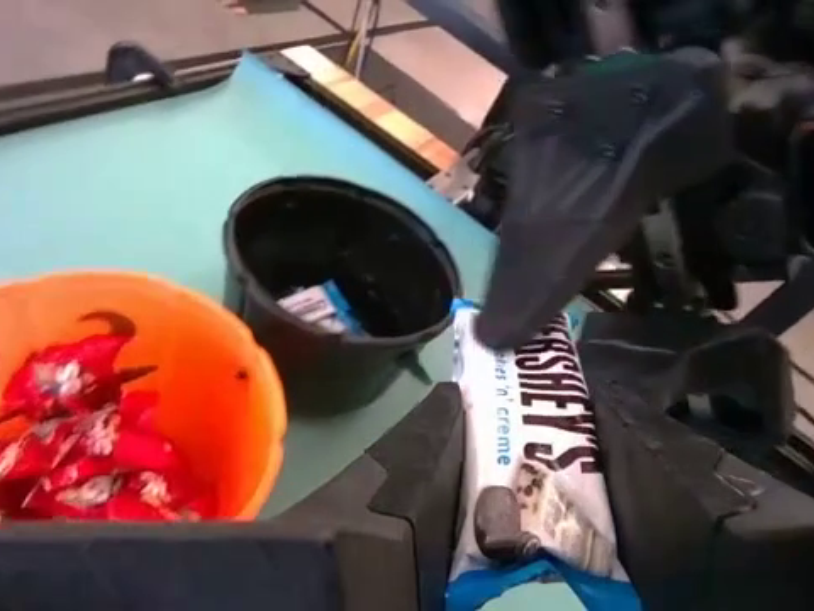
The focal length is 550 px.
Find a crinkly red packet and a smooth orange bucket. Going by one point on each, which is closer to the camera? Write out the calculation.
Crinkly red packet: pixel (63, 381), depth ≈ 30.7 cm
Smooth orange bucket: pixel (223, 418), depth ≈ 33.8 cm
Compare the depths: 30.7 < 33.8
Closer: crinkly red packet
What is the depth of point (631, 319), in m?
0.19
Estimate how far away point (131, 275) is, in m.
0.31
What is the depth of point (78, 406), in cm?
31.4
